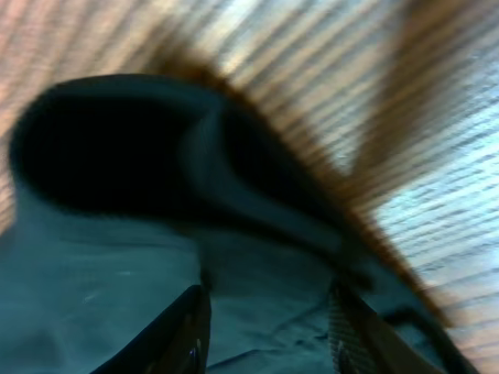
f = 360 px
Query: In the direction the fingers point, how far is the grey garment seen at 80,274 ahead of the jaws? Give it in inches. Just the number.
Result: 1.9
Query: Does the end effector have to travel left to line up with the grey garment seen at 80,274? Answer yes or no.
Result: Yes
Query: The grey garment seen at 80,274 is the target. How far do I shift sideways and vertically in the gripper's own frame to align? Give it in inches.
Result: 3.1 to the left, 1.2 down
